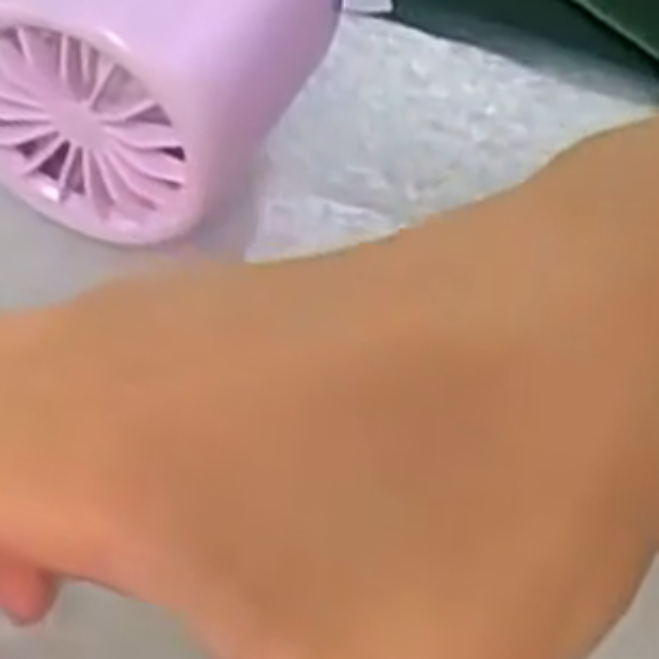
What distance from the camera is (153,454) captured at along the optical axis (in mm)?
169

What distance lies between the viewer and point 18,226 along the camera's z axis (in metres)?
0.275

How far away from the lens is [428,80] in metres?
0.309

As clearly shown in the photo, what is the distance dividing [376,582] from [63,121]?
4.46 inches

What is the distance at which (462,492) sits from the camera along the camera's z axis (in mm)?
178

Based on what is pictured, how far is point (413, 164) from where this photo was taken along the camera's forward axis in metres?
0.297

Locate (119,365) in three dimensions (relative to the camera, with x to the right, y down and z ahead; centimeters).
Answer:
(-2.4, 0.4, 17.5)

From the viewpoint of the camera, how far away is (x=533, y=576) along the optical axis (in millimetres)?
181

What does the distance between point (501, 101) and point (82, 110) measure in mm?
95

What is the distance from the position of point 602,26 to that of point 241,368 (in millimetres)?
201

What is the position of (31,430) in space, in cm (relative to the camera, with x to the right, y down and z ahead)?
(-3.3, 1.1, 16.7)

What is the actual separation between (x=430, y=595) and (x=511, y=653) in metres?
0.012

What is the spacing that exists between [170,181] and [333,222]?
4.4 centimetres

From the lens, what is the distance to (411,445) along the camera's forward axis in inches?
6.97

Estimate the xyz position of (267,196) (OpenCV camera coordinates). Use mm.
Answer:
(-12, -25, 287)

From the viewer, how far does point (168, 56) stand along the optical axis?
0.800 ft

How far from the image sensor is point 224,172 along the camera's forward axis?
25.4 centimetres
